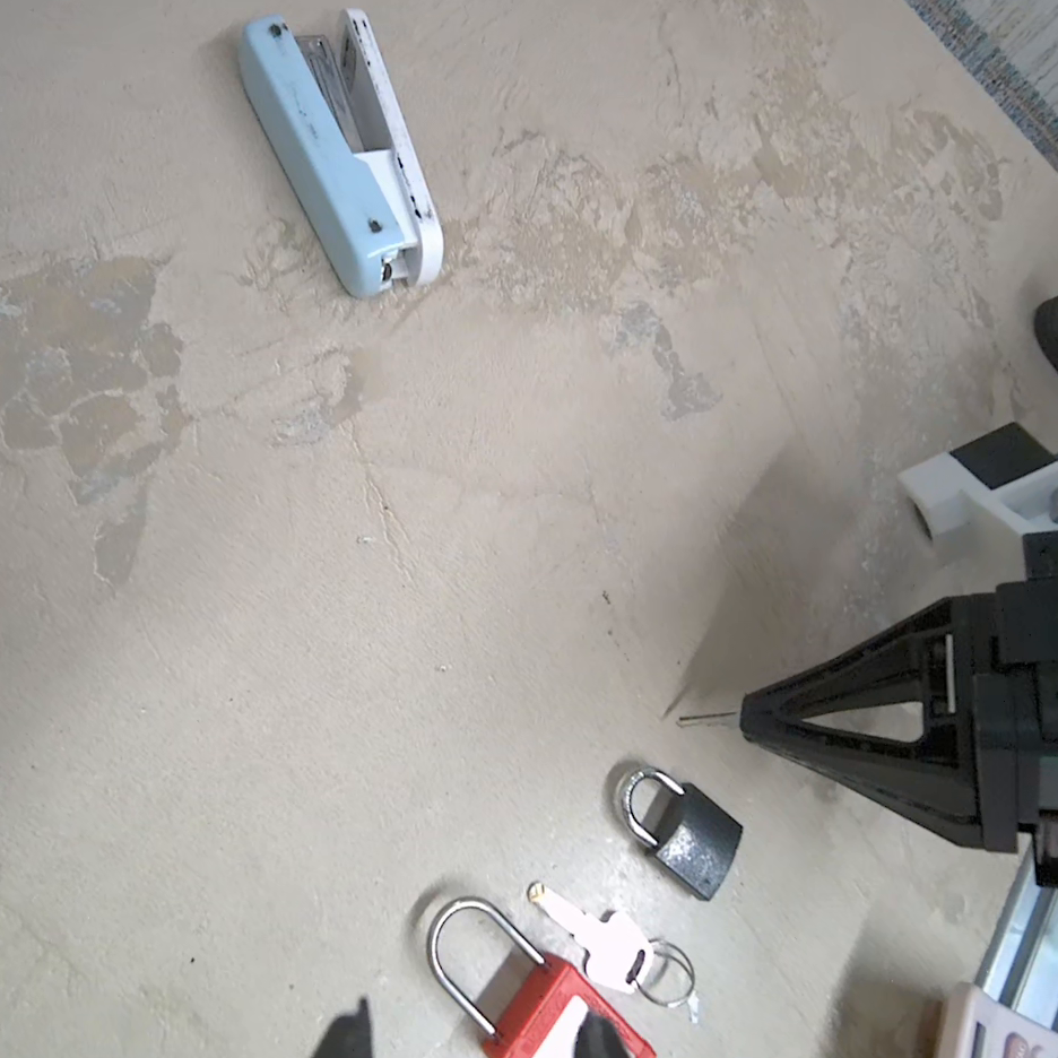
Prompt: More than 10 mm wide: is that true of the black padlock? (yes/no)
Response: Yes.

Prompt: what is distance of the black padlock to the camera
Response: 290 mm.

